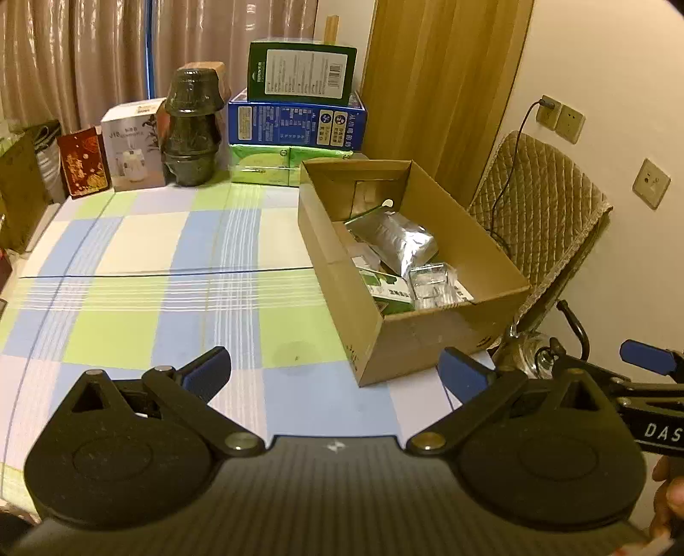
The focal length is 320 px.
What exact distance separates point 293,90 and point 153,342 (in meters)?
0.506

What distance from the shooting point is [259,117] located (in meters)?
0.572

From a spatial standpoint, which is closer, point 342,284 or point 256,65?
point 342,284

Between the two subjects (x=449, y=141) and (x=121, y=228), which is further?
(x=449, y=141)

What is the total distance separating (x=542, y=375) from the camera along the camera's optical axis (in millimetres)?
579

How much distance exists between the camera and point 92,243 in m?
0.477

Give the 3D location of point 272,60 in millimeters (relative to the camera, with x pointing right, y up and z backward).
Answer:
(-119, 399, -498)

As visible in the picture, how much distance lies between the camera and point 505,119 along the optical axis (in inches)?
34.22

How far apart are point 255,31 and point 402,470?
1.639 metres

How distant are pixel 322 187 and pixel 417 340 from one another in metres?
0.329

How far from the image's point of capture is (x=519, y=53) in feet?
2.317

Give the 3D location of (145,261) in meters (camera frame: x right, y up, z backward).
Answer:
(-0.320, 0.019, -0.469)

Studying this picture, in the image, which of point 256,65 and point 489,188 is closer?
point 256,65

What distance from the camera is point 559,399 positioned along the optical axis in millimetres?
67

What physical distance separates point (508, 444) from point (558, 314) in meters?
0.921

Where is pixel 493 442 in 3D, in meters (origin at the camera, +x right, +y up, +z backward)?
(0.034, -0.036, -0.055)

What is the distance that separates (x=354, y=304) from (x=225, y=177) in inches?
20.11

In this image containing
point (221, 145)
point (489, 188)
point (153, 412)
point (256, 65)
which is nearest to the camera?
point (153, 412)

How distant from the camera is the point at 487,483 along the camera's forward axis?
0.044 metres

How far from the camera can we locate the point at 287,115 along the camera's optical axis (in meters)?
0.574

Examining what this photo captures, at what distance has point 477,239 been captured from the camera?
43.1 cm

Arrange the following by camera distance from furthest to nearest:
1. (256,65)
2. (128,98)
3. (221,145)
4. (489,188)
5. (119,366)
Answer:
(128,98) > (489,188) > (221,145) > (256,65) > (119,366)

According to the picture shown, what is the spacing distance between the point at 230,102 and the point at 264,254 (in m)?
0.323
